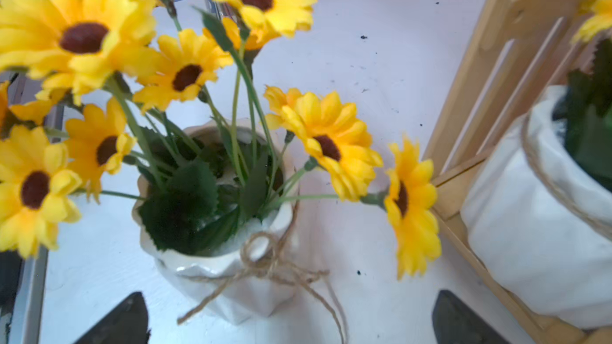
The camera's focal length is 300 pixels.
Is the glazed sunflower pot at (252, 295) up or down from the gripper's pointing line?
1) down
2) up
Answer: 1) down
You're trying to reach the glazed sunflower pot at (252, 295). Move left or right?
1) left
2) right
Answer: 1) left
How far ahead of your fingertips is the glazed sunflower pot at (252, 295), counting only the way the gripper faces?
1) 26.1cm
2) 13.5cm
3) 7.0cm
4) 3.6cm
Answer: 4) 3.6cm
